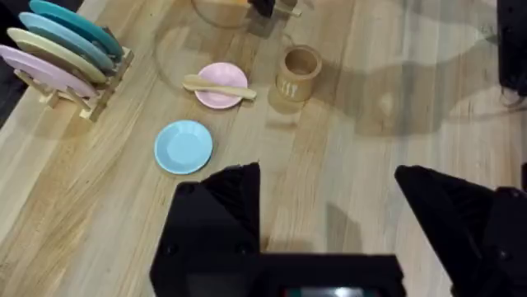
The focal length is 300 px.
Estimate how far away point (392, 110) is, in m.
0.448
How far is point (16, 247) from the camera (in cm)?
36.9
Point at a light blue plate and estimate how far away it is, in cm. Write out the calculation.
Location: (184, 140)
Edges: (154, 147), (212, 147)
Span in the image = 212 − 154 = 58 px
Actual span ≈ 7.8 cm
Depth = focal length × actual span / span in the image = 300 × 7.8 / 58 = 40.3 cm
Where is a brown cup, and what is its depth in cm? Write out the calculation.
Location: (300, 62)
Edges: (287, 99), (307, 46)
Span in the image = √((307 − 287)² + (99 − 46)²) = 57 px
Actual span ≈ 7.7 cm
Depth = focal length × actual span / span in the image = 300 × 7.7 / 57 = 40.5 cm
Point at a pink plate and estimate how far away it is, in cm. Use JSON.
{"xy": [224, 73], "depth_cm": 45.6}
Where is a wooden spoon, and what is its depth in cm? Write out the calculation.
Location: (194, 82)
Edges: (183, 81), (256, 92)
Span in the image = √((256 − 183)² + (92 − 81)²) = 74 px
Actual span ≈ 10.9 cm
Depth = focal length × actual span / span in the image = 300 × 10.9 / 74 = 44.2 cm
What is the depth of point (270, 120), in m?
0.438
